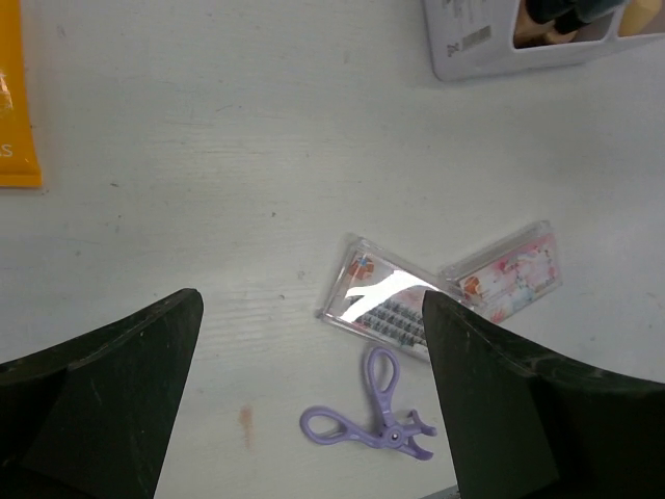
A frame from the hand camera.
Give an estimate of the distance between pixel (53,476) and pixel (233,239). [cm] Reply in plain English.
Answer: The actual distance between pixel (53,476) and pixel (233,239) is close to 19.2 cm.
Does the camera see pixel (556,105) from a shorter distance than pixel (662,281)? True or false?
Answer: True.
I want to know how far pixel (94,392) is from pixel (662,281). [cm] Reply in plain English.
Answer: Taking depth into account, pixel (94,392) and pixel (662,281) are 56.5 cm apart.
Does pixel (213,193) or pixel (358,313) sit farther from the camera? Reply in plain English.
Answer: Seen from the camera, of pixel (213,193) and pixel (358,313) the further one is pixel (358,313).
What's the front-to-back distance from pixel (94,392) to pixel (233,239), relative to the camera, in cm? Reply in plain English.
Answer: Measured from the camera, pixel (233,239) sits behind pixel (94,392) by 17.5 cm.
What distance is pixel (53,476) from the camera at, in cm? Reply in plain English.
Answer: The z-distance from the camera to pixel (53,476) is 7.4 cm.
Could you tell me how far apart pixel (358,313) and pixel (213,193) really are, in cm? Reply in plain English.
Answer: In the real scene, pixel (358,313) and pixel (213,193) are separated by 13.1 cm, point to point.
